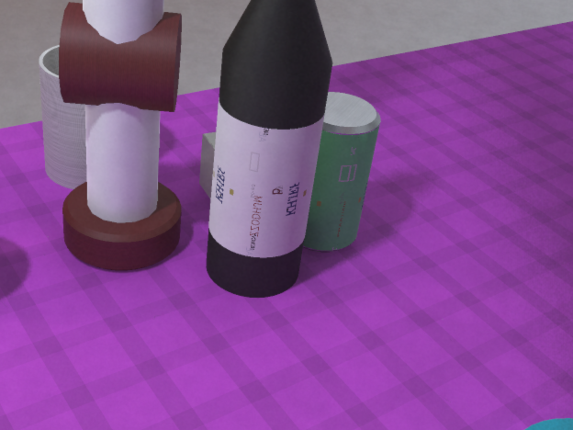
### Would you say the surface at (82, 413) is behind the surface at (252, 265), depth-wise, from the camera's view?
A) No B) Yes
A

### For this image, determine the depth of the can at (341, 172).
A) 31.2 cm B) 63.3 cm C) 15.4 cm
B

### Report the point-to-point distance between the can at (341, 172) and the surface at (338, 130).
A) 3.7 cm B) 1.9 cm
A

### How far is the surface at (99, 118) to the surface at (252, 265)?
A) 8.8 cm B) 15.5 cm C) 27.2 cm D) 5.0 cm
B

